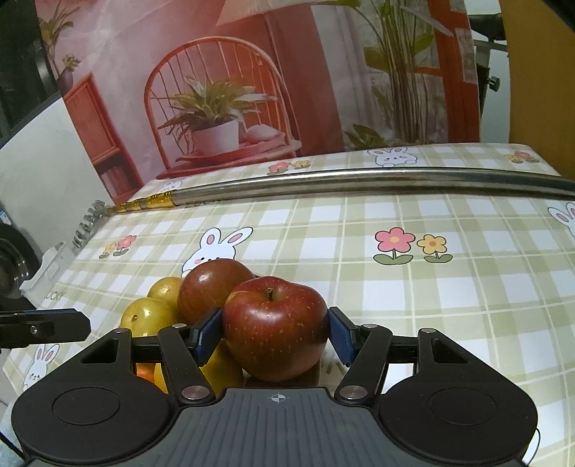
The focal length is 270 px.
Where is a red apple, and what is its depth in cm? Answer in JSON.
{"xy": [276, 322], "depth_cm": 12.3}
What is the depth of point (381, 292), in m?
0.213
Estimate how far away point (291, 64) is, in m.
0.522
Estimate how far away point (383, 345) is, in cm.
8.0
